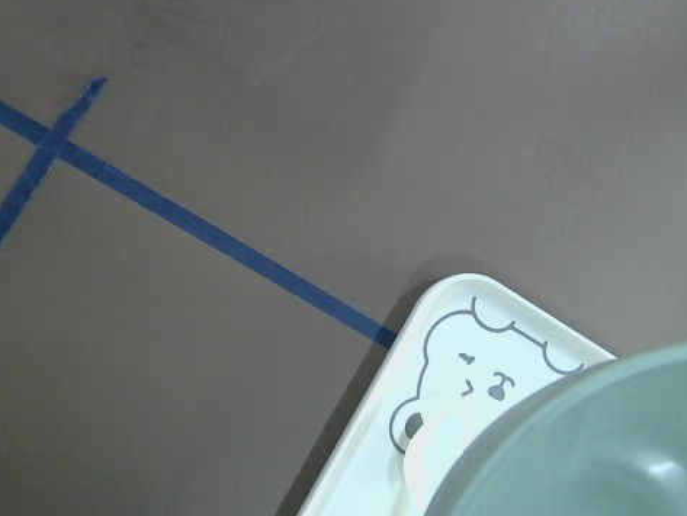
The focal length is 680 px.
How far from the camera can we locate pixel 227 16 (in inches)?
13.80

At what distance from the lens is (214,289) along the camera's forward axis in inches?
13.88

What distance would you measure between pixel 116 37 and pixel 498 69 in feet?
0.68

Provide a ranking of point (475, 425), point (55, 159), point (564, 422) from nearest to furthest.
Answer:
1. point (564, 422)
2. point (55, 159)
3. point (475, 425)

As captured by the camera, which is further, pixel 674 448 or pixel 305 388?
pixel 305 388

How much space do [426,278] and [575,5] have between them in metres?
0.19

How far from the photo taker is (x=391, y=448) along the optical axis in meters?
0.38

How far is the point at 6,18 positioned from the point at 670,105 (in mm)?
378

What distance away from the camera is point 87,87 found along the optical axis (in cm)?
33.4

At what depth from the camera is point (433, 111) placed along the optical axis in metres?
0.38

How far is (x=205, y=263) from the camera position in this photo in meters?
0.35

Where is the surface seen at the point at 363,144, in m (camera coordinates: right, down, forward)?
(0.011, -0.062, 0.372)

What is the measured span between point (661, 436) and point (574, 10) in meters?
0.29

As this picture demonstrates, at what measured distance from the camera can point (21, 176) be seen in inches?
12.87

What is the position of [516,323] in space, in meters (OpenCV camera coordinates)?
(0.102, 0.039, 0.398)

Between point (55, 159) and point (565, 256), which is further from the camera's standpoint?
point (565, 256)

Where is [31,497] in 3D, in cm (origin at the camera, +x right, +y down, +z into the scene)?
(-15.5, 11.9, 33.2)

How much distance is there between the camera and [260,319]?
35.9 centimetres

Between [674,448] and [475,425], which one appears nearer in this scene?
[674,448]

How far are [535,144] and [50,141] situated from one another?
26.5 centimetres

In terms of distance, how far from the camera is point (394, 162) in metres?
0.38

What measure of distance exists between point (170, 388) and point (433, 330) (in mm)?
148

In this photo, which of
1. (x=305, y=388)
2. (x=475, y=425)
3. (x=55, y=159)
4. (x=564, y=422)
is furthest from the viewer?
(x=475, y=425)
